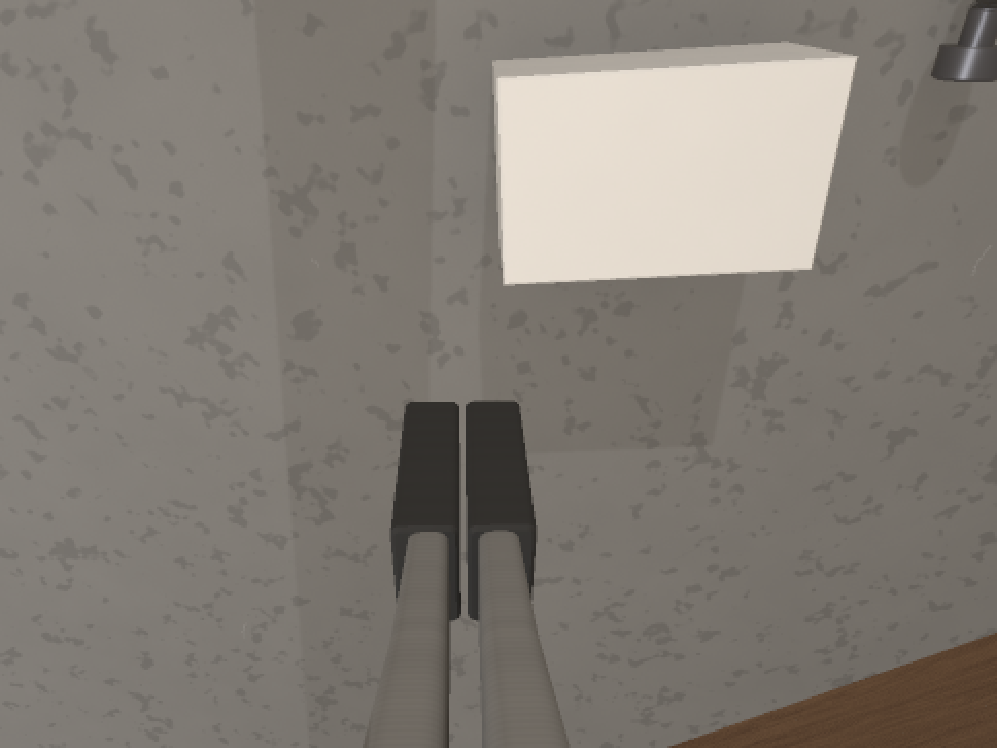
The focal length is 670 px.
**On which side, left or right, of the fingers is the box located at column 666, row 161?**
Going by the photo, right.

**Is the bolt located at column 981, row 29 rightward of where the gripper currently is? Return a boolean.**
true

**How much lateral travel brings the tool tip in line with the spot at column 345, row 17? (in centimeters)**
3.7 cm to the left.

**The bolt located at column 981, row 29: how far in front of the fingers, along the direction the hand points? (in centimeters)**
Something like 14.5 cm.

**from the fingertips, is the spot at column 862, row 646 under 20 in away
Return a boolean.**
true

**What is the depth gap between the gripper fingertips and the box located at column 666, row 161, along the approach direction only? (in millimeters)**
111 mm ahead.

